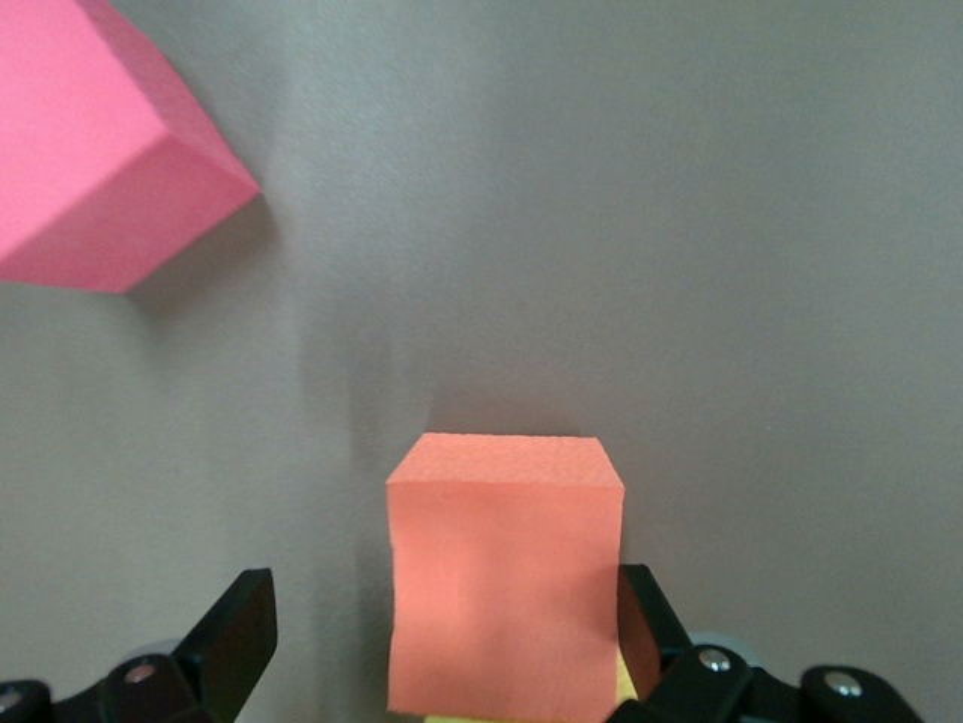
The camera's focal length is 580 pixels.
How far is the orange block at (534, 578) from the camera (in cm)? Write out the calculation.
Physical size ~ 5.4 cm
Opposite edges: (395, 575), (616, 581)
Size in pixels = sqrt((616 - 395)**2 + (581 - 575)**2) = 221 px
Distance = focal length * physical size / size in pixels = 580 * 5.4 / 221 = 14.2 cm
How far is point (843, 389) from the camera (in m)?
0.201
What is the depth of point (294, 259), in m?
0.200
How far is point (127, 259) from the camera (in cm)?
18.3
